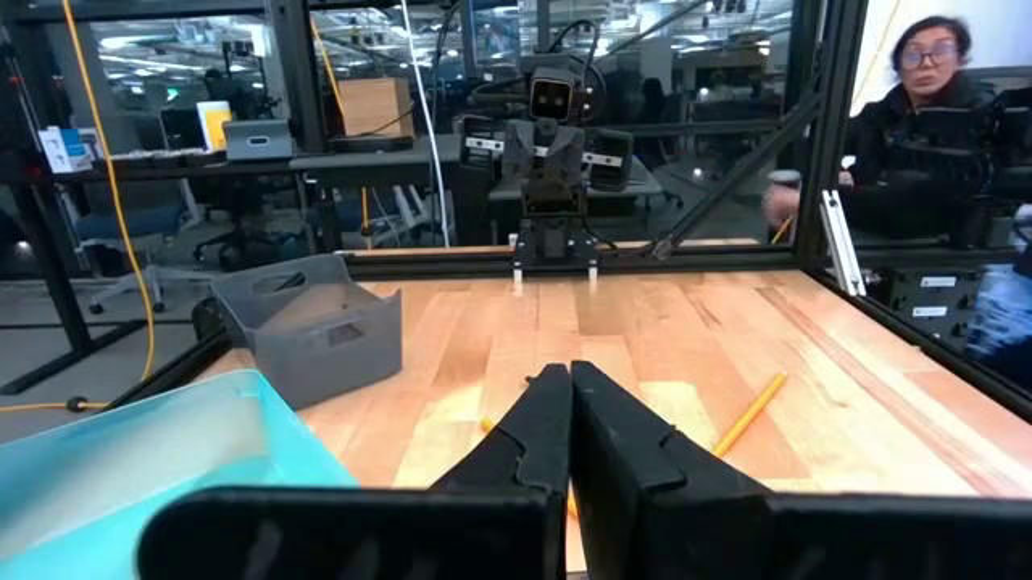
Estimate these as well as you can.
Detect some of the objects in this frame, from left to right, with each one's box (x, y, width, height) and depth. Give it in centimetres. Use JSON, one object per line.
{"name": "teal plastic bin", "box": [0, 371, 356, 209], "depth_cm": 33.6}
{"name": "office chair", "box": [61, 180, 153, 134], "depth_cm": 332.5}
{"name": "office chair", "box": [194, 176, 87, 95], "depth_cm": 362.2}
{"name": "gray plastic bin", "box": [211, 255, 191, 154], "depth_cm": 43.2}
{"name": "gray plastic box", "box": [223, 119, 70, 42], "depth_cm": 189.3}
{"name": "cardboard box", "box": [339, 77, 75, 60], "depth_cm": 129.3}

